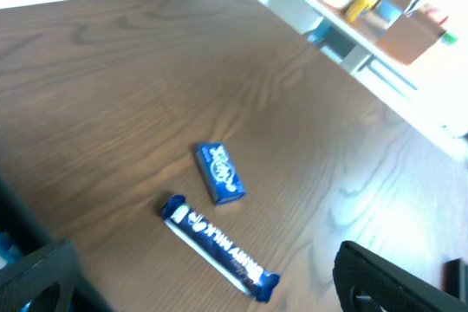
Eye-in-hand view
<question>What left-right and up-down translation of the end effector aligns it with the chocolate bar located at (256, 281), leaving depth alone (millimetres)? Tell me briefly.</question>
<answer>Approximately 54 mm to the right and 168 mm down.</answer>
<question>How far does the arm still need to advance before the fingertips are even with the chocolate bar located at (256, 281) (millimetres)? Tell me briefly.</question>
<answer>Close to 131 mm.</answer>
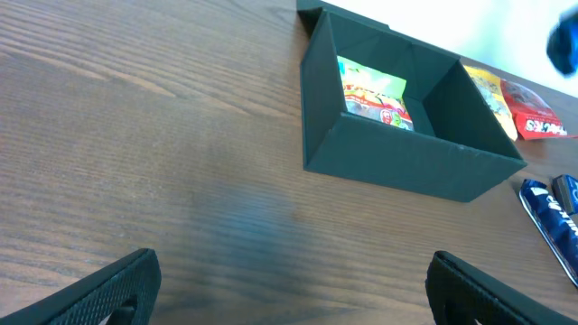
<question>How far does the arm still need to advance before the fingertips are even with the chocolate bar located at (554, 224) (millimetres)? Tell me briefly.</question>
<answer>Close to 204 mm.</answer>
